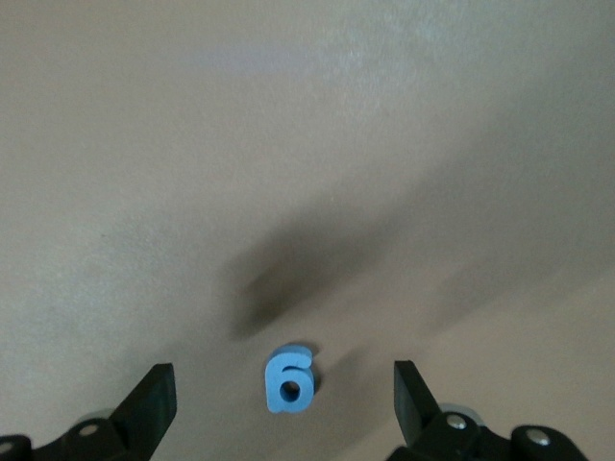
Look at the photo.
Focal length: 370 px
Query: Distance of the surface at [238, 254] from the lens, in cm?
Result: 17.6
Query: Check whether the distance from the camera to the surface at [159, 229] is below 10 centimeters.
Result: No
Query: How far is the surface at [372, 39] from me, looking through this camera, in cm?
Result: 15.7
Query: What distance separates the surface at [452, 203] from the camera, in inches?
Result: 6.7
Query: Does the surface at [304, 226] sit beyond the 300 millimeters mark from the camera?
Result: No
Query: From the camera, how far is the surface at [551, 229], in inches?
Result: 6.8
